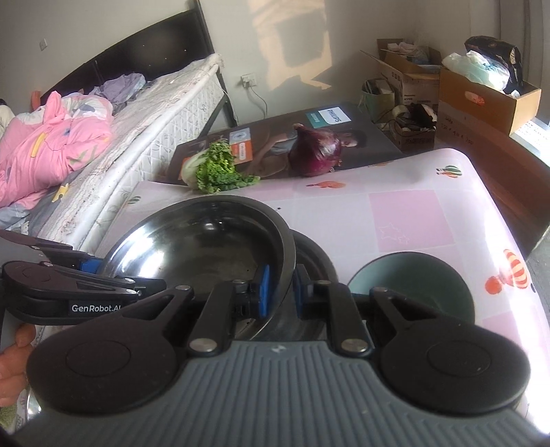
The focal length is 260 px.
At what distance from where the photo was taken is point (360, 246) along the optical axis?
287mm

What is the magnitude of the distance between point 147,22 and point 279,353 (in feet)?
6.263

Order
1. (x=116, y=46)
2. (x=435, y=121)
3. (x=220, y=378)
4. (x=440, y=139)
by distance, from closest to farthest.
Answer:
(x=220, y=378), (x=440, y=139), (x=435, y=121), (x=116, y=46)

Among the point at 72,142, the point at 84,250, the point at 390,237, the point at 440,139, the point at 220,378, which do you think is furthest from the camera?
the point at 440,139

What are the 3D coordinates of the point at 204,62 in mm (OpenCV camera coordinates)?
(-420, -827, 1224)

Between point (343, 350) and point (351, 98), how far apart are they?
178.2cm

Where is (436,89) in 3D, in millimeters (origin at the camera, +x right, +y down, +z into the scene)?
(853, -656, 1097)

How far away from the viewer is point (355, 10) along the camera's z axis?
1.168 metres

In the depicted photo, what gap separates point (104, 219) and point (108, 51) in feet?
5.173

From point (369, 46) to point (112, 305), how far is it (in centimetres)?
177.2

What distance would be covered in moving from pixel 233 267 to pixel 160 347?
0.143 m

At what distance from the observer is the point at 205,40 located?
51.41 inches

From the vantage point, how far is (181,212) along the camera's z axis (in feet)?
0.679

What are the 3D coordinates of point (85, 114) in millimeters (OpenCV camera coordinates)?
(-731, -358, 711)

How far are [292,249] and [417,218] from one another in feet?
0.727

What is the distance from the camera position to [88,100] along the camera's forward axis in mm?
798

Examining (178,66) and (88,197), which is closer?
(88,197)

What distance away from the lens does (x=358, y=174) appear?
1.380 ft

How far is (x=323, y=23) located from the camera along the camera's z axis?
1259 mm

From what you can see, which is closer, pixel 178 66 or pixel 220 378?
pixel 220 378

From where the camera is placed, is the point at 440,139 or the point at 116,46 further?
the point at 116,46

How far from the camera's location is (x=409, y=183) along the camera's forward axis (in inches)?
13.54

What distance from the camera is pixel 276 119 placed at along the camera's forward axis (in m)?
0.703
